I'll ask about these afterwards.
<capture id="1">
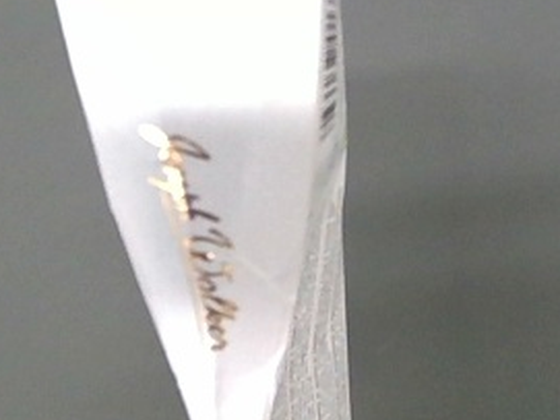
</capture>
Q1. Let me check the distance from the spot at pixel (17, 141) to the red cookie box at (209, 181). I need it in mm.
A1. approx. 447 mm

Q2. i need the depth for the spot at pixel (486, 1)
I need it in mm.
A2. approx. 500 mm

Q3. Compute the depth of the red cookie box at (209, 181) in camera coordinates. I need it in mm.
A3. approx. 117 mm

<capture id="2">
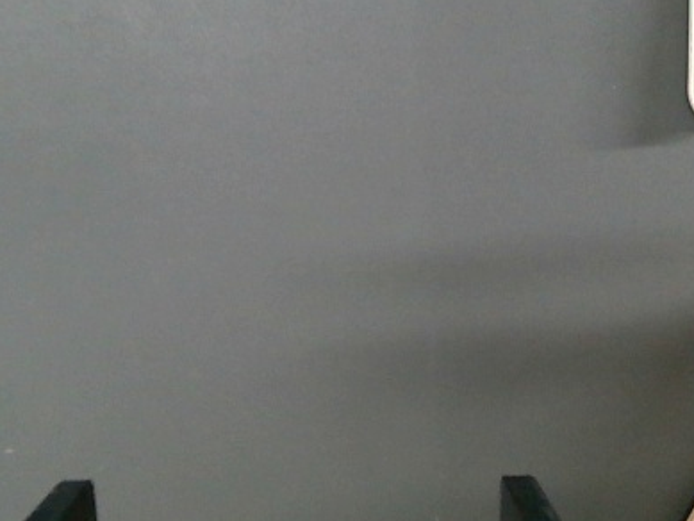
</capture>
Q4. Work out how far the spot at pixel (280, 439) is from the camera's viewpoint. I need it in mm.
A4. approx. 615 mm

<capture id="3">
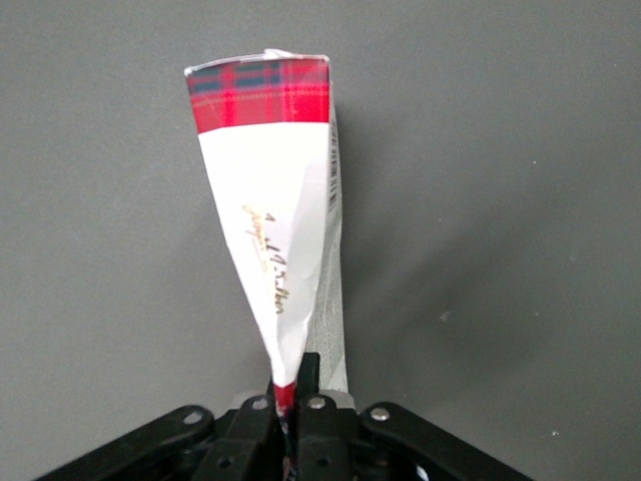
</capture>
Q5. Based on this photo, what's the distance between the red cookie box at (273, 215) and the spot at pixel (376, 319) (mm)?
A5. approx. 140 mm

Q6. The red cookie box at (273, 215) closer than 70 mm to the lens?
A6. no

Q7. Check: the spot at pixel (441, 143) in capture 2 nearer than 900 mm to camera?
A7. yes

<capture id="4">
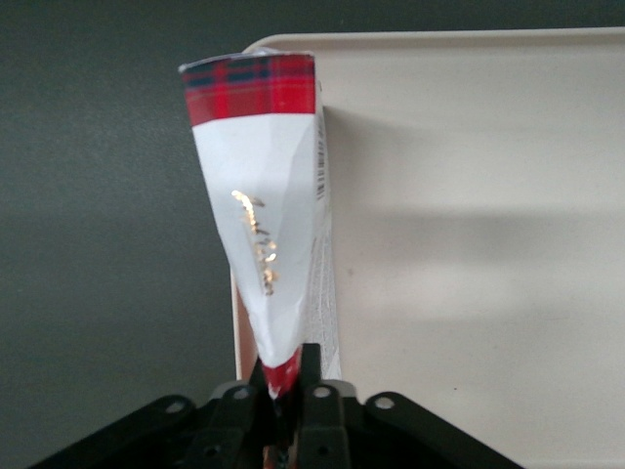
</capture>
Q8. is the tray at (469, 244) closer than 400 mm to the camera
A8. yes

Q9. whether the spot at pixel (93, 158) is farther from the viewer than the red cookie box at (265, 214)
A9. yes

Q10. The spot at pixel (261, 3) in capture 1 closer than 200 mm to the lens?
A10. yes

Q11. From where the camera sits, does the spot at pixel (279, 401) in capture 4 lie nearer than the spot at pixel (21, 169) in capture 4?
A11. yes

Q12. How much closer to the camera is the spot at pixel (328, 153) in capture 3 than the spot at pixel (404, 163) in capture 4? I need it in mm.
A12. 98 mm

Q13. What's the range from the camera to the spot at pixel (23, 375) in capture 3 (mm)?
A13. approx. 237 mm

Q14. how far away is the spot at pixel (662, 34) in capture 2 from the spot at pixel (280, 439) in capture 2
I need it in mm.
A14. approx. 457 mm

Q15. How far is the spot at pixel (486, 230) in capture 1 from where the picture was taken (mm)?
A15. approx. 543 mm

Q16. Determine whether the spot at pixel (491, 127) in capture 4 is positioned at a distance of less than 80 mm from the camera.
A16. no

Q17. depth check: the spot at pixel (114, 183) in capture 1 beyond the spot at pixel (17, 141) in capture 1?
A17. no

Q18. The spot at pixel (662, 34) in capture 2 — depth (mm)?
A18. approx. 532 mm

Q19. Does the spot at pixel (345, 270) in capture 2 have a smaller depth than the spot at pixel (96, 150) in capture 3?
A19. no

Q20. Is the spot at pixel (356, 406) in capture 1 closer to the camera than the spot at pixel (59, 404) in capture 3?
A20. no

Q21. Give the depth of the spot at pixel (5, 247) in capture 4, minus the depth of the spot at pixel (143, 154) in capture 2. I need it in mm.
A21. -324 mm

